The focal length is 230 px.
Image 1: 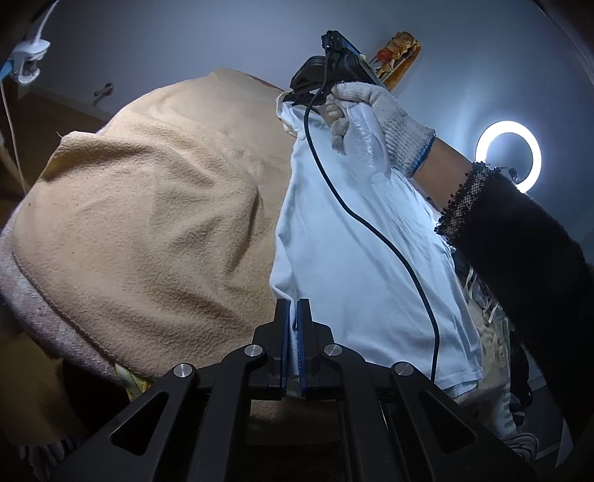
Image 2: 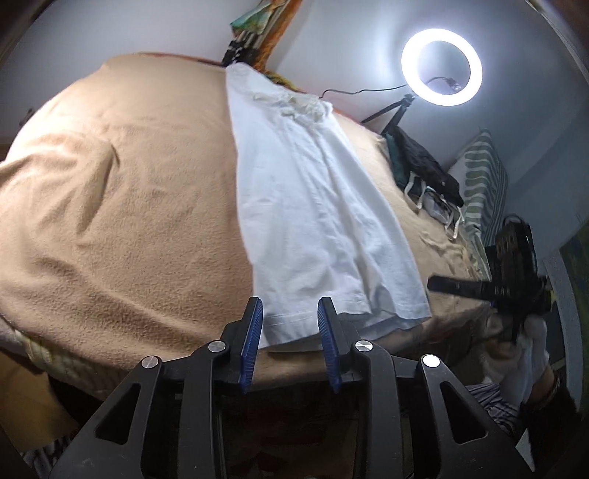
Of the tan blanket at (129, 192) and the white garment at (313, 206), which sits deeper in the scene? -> white garment
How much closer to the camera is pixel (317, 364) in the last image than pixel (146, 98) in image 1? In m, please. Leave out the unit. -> 0.037
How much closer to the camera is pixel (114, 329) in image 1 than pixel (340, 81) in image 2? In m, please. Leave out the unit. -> 0.406
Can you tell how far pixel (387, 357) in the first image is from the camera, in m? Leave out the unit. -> 0.156
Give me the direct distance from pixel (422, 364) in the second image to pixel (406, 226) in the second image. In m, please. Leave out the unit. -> 0.300
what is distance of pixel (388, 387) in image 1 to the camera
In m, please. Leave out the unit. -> 0.061
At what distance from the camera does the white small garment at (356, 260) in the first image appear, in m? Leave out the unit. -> 0.208
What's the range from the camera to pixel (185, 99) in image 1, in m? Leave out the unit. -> 0.217
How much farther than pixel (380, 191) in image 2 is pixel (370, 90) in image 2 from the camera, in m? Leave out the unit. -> 0.167
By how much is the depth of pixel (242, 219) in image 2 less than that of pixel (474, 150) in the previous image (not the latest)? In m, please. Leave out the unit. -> 0.298
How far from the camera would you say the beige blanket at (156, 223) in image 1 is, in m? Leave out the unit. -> 0.119
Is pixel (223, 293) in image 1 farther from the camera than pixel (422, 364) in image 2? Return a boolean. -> True
